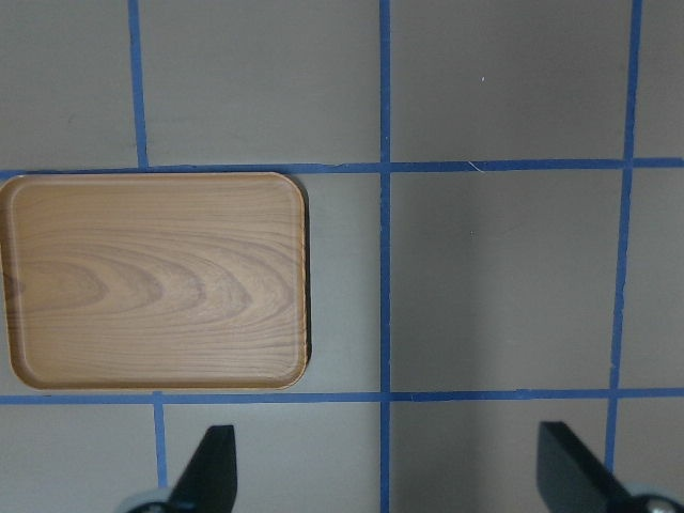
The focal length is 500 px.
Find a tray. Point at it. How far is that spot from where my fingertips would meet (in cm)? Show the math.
Where the fingertips would meet: at (383, 436), depth ≈ 16.0 cm
Tray: at (148, 280), depth ≈ 51.1 cm
Ahead = object depth - fingertip depth = 51.1 - 16.0 = 35.1 cm
Right of the fingertips ≈ -21.5 cm
Down from the fingertips ≈ -3.5 cm
Distance = √(ahead² + right² + down²) = √(35.1² + (-21.5)² + (-3.5)²) = 41.3 cm
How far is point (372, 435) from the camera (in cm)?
53.3
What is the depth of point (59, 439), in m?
0.536
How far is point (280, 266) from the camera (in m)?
0.508
